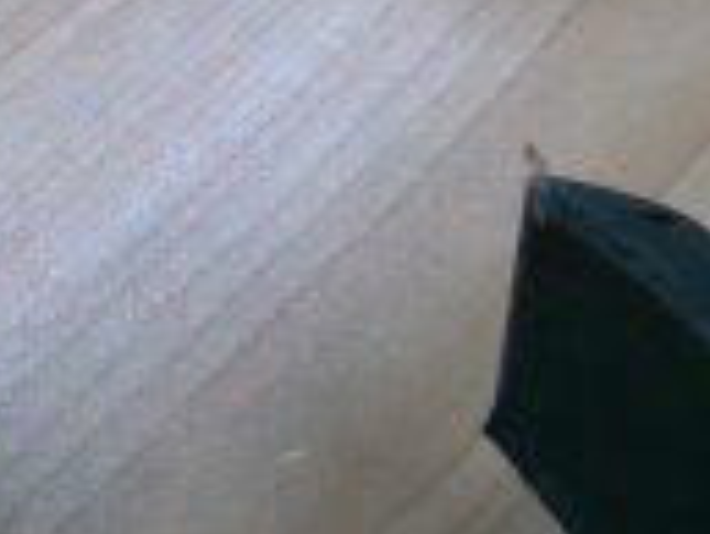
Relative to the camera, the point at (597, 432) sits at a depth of 91 mm.
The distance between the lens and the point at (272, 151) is 135 mm.
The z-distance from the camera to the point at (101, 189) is 130 mm.
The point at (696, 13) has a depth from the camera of 151 mm.
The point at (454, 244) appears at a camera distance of 133 mm.
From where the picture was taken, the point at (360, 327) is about 127 mm away.
